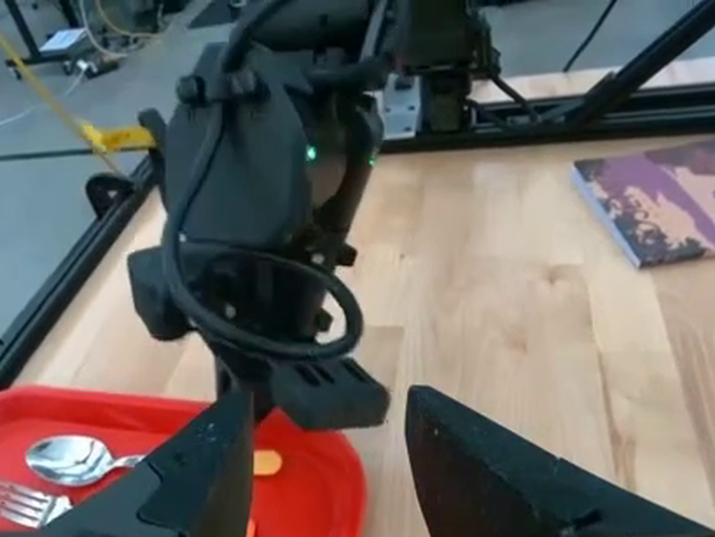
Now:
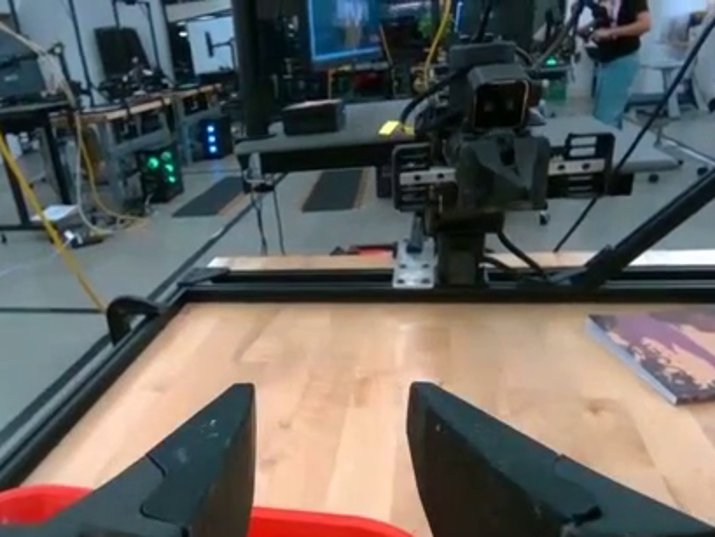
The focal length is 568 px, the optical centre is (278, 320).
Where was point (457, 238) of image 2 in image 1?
[437, 81]
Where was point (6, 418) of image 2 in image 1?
[50, 267]
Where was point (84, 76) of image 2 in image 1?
out of view
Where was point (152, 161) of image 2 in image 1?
out of view
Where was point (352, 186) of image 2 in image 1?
out of view
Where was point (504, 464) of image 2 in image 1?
on the gripper
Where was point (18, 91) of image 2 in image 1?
out of view
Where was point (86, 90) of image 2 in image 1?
out of view
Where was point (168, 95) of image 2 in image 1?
out of view
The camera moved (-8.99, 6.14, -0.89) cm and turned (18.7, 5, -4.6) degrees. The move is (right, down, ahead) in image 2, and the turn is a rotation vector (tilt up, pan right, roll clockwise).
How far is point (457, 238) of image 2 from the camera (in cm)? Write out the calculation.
In image 1: (437, 81)
Lens distortion: small
With the camera's turn undone = (437, 81) rotated by (-18.7, -5, 4.6) degrees = (385, 292)
Parallax in x = 385 - 457 = -72 px
Pixels from centre = 385 - 278 = 107 px
Depth = (focal length × move right - pixels from centre × move ahead) / parallax = (568 × (-8.99) - 107 × (-0.89)) / (-72) = (-5106.32 - (-95.23)) / (-72) = -5011.09 / (-72) = 69.6 cm
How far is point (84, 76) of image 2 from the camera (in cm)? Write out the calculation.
In image 1: out of view, so can't triangulate
Depth by eye ≈ 541.6 cm
